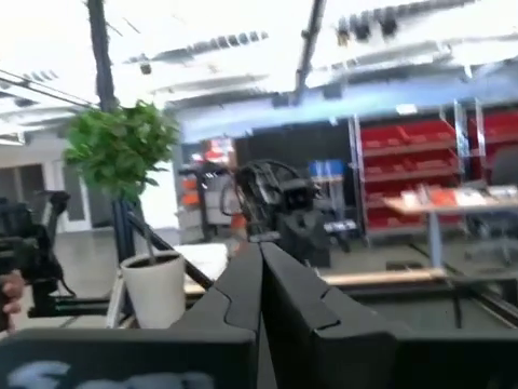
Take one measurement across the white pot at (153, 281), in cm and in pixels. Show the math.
True span: about 10.6 cm
Edge pixels: (128, 292), (182, 288)
Apparent span = sqrt((182 - 128)^2 + (292 - 288)^2) = 54 px
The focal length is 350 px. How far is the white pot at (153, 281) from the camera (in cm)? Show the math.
Depth = focal length * true span / apparent span = 350 * 10.6 / 54 = 68.7 cm
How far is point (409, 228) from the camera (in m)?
4.19
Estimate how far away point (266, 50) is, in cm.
412.8
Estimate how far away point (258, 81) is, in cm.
483.6
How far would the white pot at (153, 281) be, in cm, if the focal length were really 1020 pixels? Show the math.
Depth = focal length * true span / apparent span = 1020 * 10.6 / 54 = 200.2 cm
